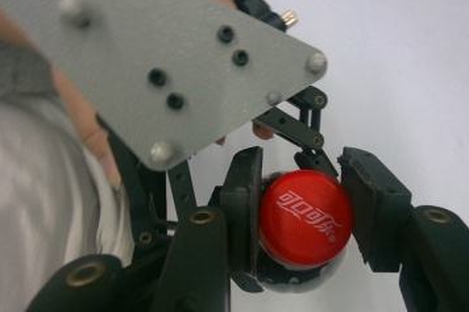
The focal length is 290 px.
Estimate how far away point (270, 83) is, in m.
0.069
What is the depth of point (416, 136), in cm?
30.5
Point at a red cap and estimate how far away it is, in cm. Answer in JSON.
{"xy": [304, 216], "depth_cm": 10.4}
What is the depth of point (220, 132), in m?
0.067
